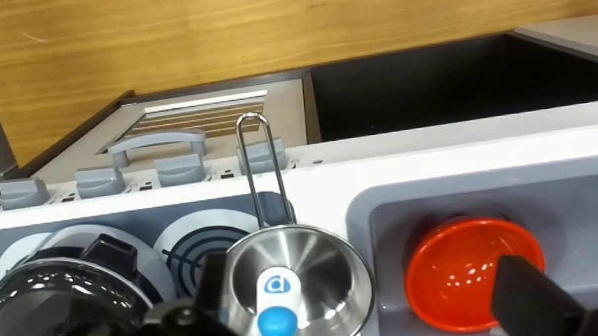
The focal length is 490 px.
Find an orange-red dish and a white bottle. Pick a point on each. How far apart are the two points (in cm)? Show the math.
Orange-red dish: at (451, 269), depth ≈ 43.2 cm
White bottle: at (279, 293), depth ≈ 34.8 cm
Offset across the image ≈ 15.4 cm
Depth offset = 43.2 − 34.8 = 8.4 cm
Distance = √(offset across the image² + depth offset²) = √(15.4² + 8.4²) = 17.5 cm
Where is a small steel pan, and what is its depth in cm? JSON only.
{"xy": [335, 262], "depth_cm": 37.3}
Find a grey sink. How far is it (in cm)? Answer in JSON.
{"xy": [575, 240], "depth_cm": 44.1}
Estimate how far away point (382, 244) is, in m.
0.45
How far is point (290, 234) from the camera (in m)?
0.36
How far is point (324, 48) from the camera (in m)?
0.80
